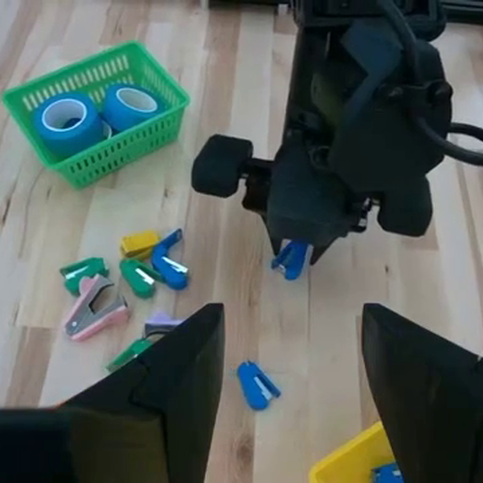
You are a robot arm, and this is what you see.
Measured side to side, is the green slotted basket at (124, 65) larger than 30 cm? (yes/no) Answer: No
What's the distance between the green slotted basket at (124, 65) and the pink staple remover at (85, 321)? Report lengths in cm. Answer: Around 28.2 cm
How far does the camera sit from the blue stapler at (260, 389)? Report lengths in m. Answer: Around 0.350 m
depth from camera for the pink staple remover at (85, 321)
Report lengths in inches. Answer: Around 14.5 in
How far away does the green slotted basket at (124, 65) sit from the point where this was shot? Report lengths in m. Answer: Around 0.474 m
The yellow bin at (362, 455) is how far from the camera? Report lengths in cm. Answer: Around 31.1 cm
